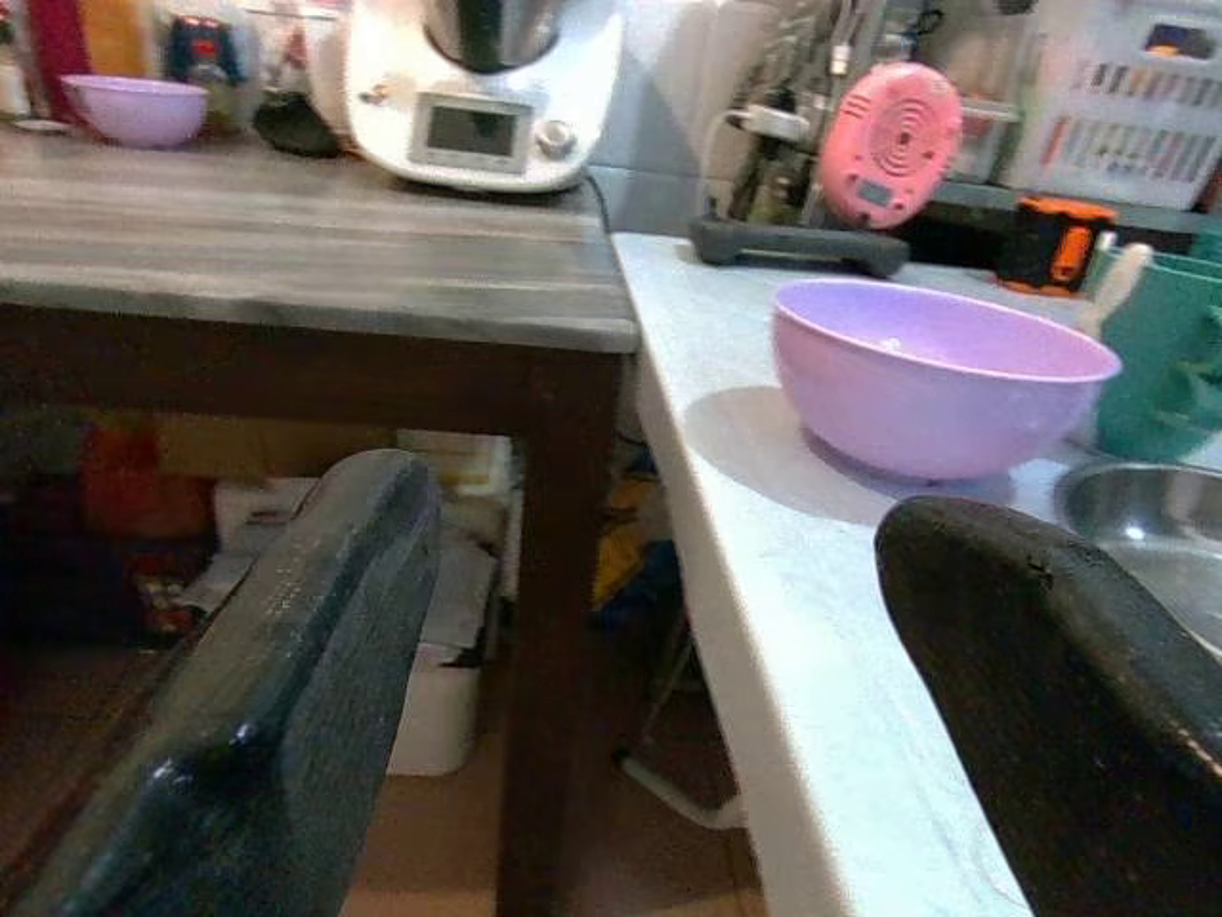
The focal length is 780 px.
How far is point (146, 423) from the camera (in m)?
1.023
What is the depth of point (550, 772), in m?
0.723
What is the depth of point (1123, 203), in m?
0.829
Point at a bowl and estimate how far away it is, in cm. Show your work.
Pixel: (936, 373)
Opposite edges: (774, 357), (1084, 413)
Size in the image = √((1084 − 774)² + (413 − 357)²) = 315 px
Physical size ≈ 11.8 cm
Distance from the camera = focal length × physical size ÷ size in the image = 780 × 11.8 ÷ 315 = 29.2 cm
